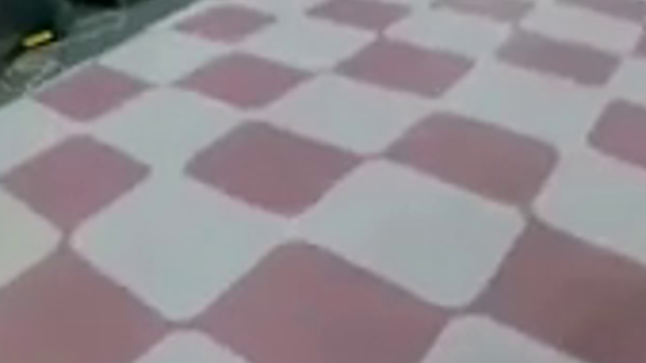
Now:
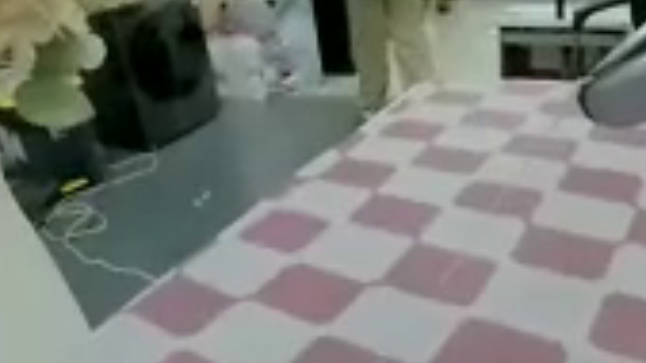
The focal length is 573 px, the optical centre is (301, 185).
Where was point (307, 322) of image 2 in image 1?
[236, 107]
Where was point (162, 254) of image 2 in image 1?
hidden
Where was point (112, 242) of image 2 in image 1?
hidden
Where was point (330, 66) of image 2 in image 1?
out of view
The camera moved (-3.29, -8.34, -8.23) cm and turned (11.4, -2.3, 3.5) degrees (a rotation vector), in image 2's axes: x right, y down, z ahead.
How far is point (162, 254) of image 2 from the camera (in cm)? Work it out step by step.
Same point in image 1: hidden, so can't triangulate
Depth ~ 213.2 cm
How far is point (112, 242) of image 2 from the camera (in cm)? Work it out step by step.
Same point in image 1: hidden, so can't triangulate
Depth ~ 222.6 cm
